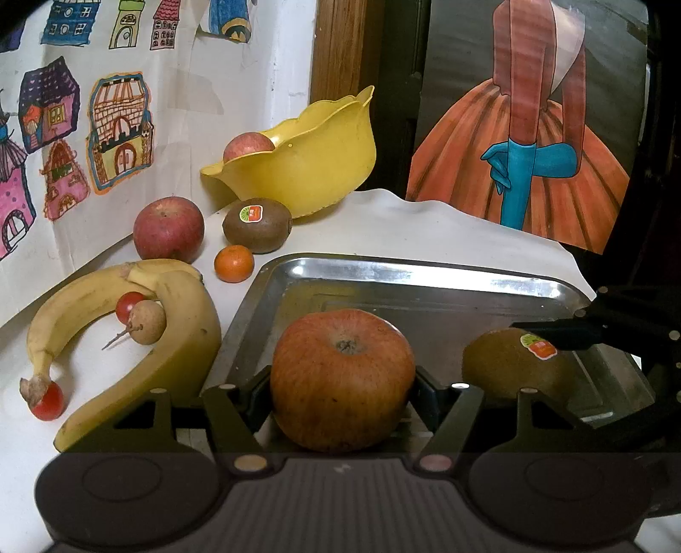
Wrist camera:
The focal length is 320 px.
Between the stem at (127, 329) and the white table at (426, 226), how far is it?
A) 21.6 cm B) 35.3 cm C) 57.6 cm
B
Between the yellow scalloped plastic bowl at (315, 170) and the shallow steel tray at (426, 272), how far is it?
A) 9.2 cm B) 14.1 cm
B
Between the small orange citrus fruit at (234, 264) and the dark red apple at (168, 228), how far is it?
A) 3.3 cm B) 6.7 cm
B
Between the large orange-red apple at (343, 379) and the spot at (348, 406), how far is it? (in centimeters)
1.0 cm
Between the spot at (354, 115) and the spot at (278, 414), how far is it?
A) 15.7 cm B) 26.6 cm
B
Between the spot at (117, 110) and the spot at (564, 394), how far is it?
A) 37.1 cm B) 58.2 cm
A
